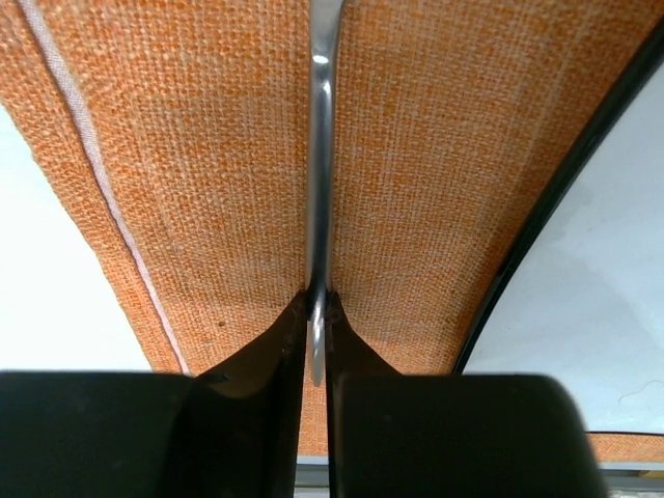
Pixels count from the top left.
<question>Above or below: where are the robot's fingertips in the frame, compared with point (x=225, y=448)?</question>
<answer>above</answer>
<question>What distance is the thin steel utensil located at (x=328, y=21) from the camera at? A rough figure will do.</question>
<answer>0.08 metres</answer>
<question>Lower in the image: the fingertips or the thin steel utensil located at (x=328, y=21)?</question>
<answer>the fingertips</answer>
